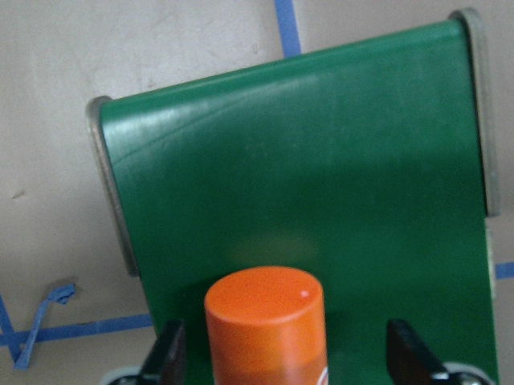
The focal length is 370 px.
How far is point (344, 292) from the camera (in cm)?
16.2
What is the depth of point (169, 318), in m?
0.172
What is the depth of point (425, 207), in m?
0.151
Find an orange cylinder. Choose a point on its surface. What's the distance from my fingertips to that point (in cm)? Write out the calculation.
Where the fingertips would meet: pixel (287, 327), depth ≈ 16.0 cm
Orange cylinder: pixel (265, 312), depth ≈ 13.4 cm
Ahead = object depth − fingertip depth = 13.4 − 16.0 = -2.6 cm
Right of the fingertips ≈ -1.0 cm
Down from the fingertips ≈ -1.5 cm
Total distance = √(ahead² + right² + down²) = √((-2.6)² + (-1.0)² + (-1.5)²) = 3.2 cm
